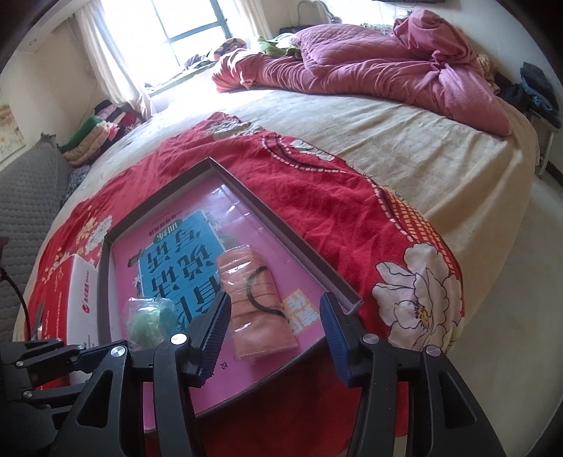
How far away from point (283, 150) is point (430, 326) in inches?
10.93

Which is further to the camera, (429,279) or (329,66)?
(329,66)

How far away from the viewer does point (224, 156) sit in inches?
13.91

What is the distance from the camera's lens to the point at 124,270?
25.0cm

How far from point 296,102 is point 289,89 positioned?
6.55 inches

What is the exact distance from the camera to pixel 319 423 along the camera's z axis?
0.108 m

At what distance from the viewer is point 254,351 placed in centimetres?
13.5

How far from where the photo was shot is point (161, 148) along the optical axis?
0.518m

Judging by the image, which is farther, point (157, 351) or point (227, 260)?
point (227, 260)

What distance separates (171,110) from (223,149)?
1292mm

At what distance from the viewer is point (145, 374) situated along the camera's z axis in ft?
0.197

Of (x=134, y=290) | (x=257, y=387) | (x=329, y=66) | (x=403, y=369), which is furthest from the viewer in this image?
(x=329, y=66)

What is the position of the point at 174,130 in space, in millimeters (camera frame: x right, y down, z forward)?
(-387, -412, 674)

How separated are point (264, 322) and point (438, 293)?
0.140m

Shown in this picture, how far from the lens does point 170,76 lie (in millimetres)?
2118

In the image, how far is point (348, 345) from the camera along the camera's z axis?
0.238ft

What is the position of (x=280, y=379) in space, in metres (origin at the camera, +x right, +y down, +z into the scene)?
(0.002, 0.098, 0.131)
